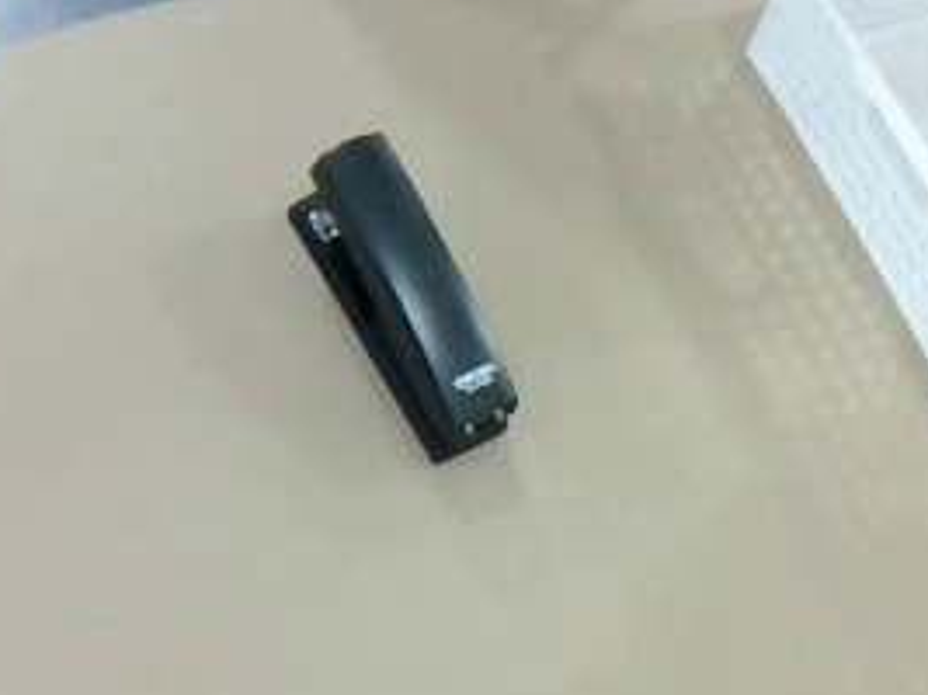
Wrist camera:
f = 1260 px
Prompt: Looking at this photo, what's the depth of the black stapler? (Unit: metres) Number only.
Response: 0.436

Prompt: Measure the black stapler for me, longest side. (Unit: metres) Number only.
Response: 0.119

